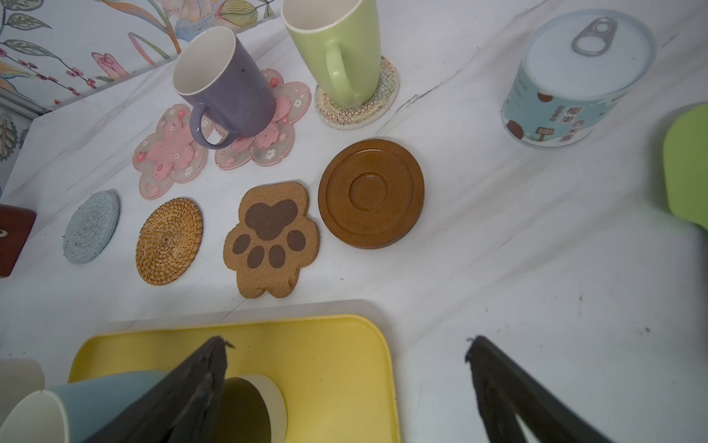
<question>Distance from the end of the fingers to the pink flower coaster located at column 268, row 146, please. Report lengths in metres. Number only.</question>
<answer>0.276</answer>
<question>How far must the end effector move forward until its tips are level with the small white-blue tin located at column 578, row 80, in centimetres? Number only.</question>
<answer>12.9</answer>
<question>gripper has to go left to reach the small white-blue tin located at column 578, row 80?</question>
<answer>nope</answer>
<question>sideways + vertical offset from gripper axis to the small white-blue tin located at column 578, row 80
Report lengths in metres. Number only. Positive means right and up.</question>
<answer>0.166, 0.085</answer>
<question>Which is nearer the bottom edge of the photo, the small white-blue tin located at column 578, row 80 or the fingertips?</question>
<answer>the fingertips</answer>
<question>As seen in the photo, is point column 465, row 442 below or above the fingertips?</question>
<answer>below</answer>
